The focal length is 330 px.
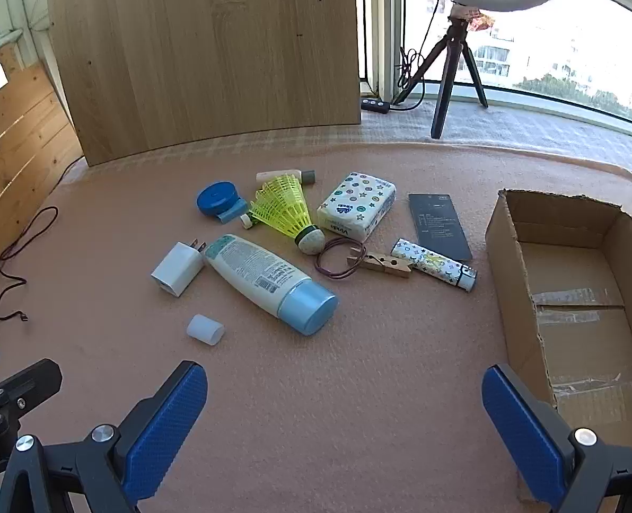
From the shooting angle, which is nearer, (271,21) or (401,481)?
(401,481)

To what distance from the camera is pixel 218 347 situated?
264mm

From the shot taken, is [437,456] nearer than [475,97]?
Yes

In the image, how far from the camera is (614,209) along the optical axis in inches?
9.22

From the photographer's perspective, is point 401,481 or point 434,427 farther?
point 434,427

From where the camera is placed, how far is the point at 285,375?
0.794 ft

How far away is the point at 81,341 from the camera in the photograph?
28.2cm

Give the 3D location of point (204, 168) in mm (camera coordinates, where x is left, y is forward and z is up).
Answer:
(165, 452, 129)

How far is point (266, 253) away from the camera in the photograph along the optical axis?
0.975 feet

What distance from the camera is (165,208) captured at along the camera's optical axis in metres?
0.401

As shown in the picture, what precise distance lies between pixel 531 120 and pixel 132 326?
0.700 meters

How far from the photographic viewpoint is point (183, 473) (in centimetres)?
19.5

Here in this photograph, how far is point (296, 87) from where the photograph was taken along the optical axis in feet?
1.479

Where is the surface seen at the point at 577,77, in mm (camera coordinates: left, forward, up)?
(-549, 456, 400)

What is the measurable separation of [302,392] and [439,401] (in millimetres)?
103

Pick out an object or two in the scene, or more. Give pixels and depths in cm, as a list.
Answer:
- patterned tube [434, 264]: 28.0 cm
- tripod [447, 84]: 40.5 cm
- blue round case [216, 198]: 36.3 cm
- small white cylinder [204, 329]: 26.5 cm
- wooden board [209, 35]: 39.4 cm
- dark card [440, 226]: 32.2 cm

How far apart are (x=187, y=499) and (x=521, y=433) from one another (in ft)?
0.765

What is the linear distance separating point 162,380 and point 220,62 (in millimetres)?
440
